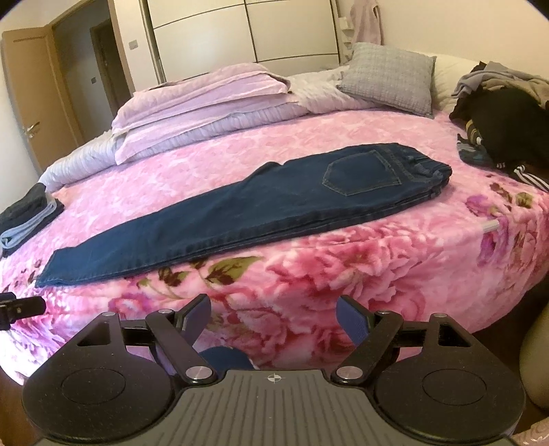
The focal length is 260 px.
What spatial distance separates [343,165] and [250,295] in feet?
1.09

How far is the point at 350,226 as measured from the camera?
404 millimetres

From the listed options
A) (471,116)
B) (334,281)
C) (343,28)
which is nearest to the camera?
(334,281)

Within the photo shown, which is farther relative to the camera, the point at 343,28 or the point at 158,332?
the point at 343,28

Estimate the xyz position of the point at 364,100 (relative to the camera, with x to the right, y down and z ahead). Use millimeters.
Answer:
(384, -602, 935)

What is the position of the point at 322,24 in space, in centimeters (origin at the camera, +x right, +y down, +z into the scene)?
(43.2, -195.1, 168.1)

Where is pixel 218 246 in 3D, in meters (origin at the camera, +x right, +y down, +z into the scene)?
(-0.087, 0.007, 0.399)

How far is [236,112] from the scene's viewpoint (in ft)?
2.98

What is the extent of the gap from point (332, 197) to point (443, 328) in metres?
0.39

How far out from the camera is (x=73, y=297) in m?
0.37

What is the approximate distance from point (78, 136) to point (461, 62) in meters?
3.21

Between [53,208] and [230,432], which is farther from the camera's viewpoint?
[53,208]

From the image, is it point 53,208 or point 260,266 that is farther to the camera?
point 53,208

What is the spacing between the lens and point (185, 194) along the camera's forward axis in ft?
2.02

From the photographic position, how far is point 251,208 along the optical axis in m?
0.46

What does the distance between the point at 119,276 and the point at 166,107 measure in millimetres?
765

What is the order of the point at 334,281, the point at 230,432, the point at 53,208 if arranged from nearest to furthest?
the point at 230,432 → the point at 334,281 → the point at 53,208

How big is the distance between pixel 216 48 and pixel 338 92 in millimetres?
1568

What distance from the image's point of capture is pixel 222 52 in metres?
1.80

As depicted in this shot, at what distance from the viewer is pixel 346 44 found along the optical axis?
67.71 inches

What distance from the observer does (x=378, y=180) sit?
45.4 centimetres

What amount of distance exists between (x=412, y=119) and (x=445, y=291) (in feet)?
2.43

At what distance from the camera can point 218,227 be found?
0.44 m
